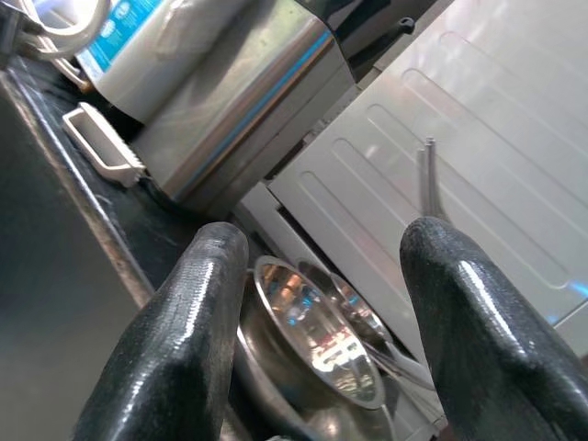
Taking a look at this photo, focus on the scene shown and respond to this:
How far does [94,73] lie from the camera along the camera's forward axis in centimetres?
36.1

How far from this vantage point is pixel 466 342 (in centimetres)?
6.5

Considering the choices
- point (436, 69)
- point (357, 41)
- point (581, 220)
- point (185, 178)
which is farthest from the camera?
point (436, 69)

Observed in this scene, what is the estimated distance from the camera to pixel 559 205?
518 millimetres

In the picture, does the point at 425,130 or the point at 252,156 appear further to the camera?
the point at 425,130

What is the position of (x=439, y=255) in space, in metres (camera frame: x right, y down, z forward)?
(0.030, 0.008, 0.077)

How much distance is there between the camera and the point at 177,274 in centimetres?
7.1

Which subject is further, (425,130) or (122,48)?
(425,130)

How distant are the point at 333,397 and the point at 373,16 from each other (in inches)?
15.27

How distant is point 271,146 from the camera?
1.232 ft

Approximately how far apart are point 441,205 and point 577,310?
230 millimetres

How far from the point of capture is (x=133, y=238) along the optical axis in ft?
0.892

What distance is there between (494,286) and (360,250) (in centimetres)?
52.0

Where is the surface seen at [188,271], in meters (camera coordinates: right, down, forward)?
(-0.021, 0.010, 0.072)

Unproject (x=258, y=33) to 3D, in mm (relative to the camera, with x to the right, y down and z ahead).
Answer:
(-36, -178, 345)

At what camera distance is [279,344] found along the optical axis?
226 mm

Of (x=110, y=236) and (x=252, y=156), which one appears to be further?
(x=252, y=156)

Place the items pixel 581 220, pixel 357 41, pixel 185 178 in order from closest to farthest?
pixel 185 178 → pixel 357 41 → pixel 581 220

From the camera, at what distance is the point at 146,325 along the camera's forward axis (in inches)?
2.40

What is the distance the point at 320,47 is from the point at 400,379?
1.534 feet

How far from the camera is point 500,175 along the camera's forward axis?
0.544 metres

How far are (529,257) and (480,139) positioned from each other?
0.625ft
